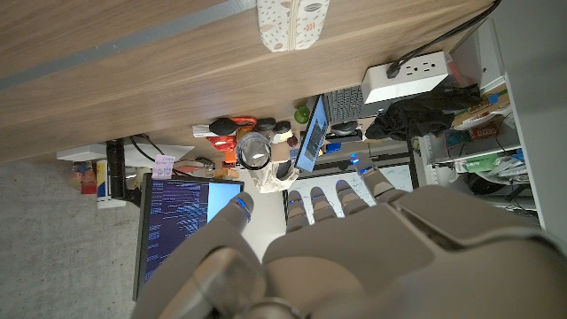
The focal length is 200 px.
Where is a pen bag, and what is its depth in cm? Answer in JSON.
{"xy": [290, 19], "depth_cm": 24.3}
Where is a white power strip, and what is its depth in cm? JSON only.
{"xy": [423, 71], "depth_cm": 37.4}
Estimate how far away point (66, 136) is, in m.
0.526
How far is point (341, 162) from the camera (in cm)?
192.9
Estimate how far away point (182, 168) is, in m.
1.151
